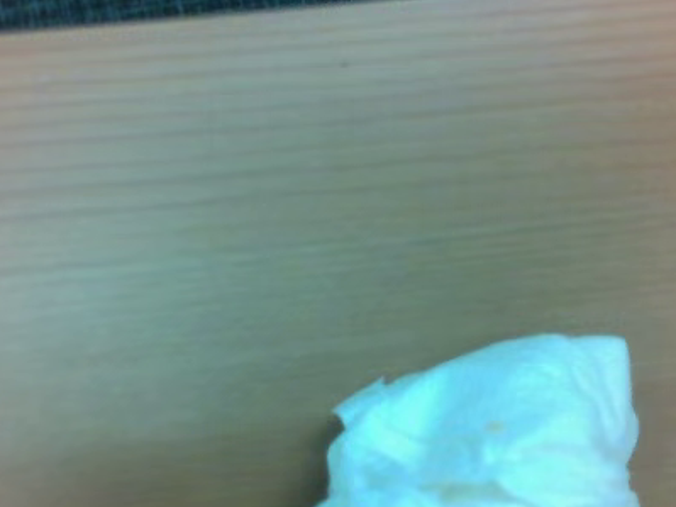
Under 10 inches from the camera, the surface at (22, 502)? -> Yes.
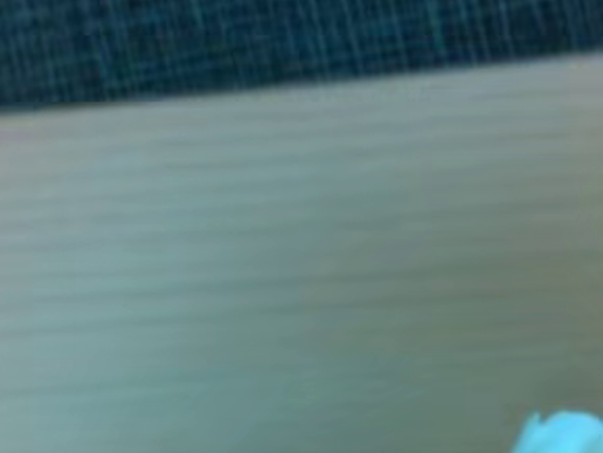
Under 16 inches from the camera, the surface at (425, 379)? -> Yes.
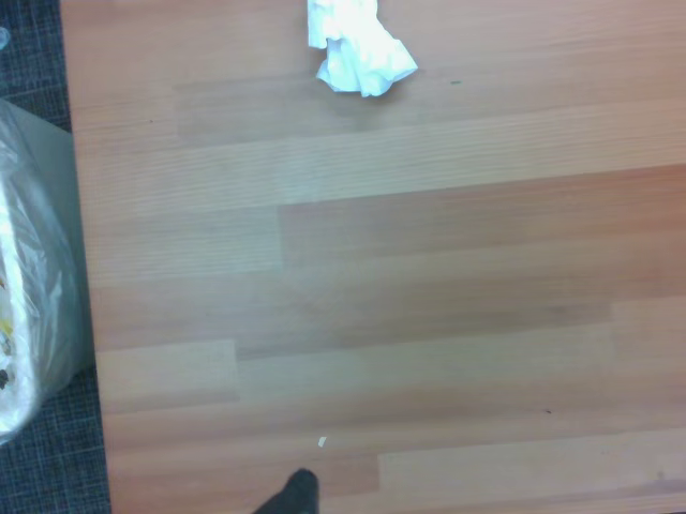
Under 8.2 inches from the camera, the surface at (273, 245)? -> No.
